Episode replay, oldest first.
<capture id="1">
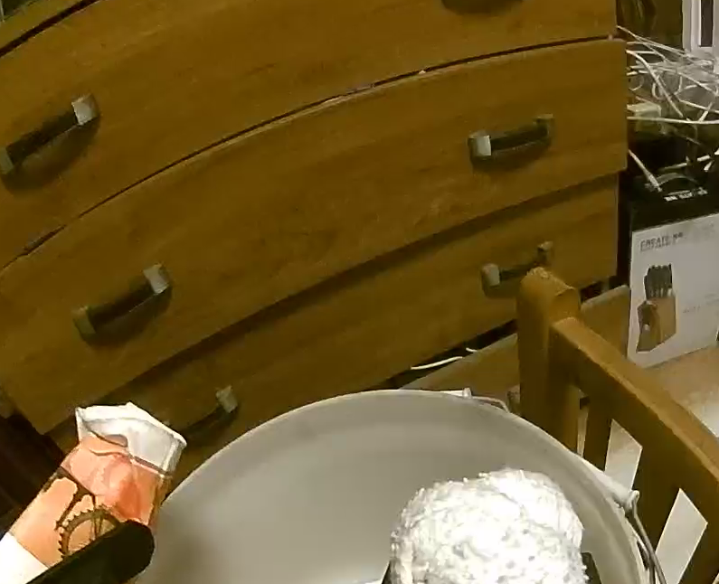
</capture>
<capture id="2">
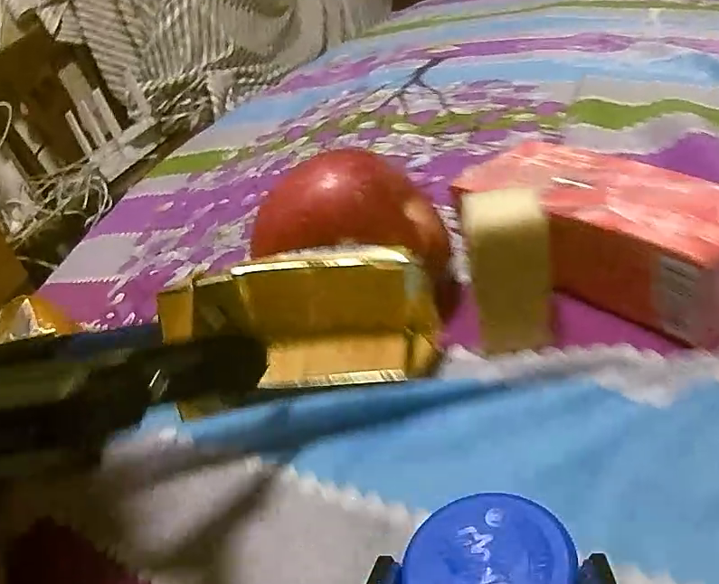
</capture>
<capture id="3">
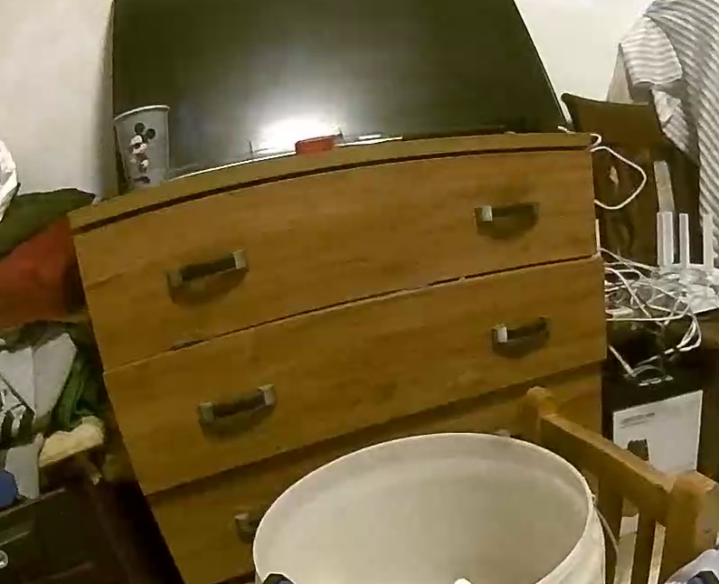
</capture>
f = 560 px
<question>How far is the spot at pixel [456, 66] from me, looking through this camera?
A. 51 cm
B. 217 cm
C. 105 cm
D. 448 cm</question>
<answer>C</answer>
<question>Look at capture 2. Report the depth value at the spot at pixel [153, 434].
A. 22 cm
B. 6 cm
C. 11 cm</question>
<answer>A</answer>
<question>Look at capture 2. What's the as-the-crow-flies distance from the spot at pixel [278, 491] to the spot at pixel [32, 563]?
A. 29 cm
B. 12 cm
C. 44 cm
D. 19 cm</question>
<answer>B</answer>
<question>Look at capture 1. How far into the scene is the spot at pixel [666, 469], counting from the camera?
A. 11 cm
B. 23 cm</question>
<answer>B</answer>
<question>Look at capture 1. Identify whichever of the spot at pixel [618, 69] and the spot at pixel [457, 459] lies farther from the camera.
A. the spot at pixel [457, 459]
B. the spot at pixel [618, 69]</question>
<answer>B</answer>
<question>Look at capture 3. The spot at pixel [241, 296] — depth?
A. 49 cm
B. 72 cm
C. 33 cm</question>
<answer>B</answer>
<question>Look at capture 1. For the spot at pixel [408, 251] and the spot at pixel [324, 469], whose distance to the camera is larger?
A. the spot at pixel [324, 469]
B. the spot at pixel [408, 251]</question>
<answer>B</answer>
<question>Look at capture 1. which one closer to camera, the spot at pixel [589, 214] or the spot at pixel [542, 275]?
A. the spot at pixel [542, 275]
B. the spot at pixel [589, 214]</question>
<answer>A</answer>
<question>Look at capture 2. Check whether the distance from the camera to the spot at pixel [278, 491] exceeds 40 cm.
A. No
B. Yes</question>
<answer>A</answer>
